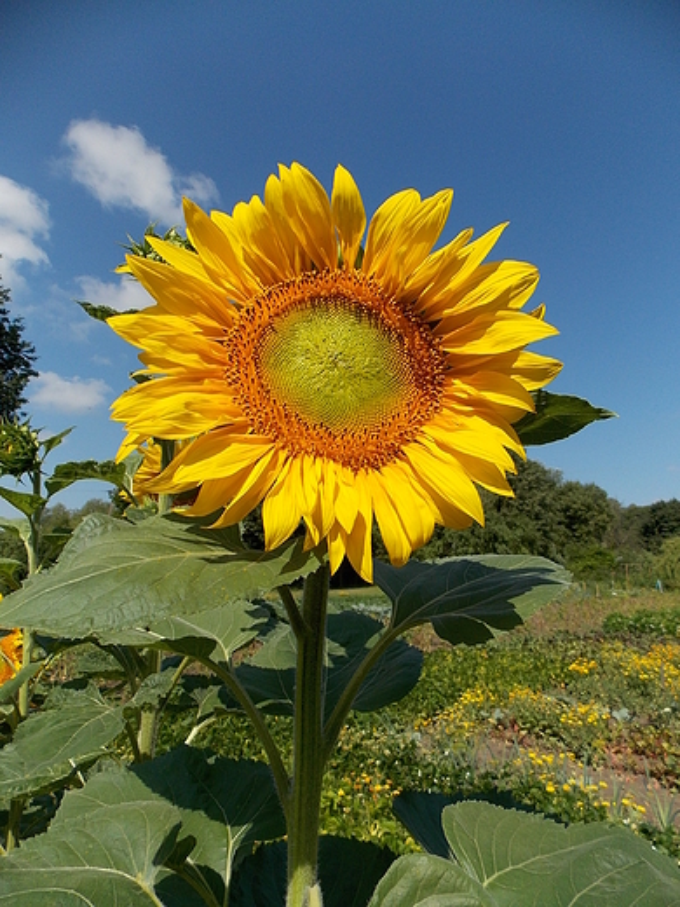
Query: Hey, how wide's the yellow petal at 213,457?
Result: 2.5 cm
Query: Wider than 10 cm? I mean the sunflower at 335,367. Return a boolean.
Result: true
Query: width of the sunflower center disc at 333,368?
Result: 13.0 cm
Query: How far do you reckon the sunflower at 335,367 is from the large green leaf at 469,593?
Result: 16.4 cm
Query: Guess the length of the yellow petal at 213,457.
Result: 6.9 cm
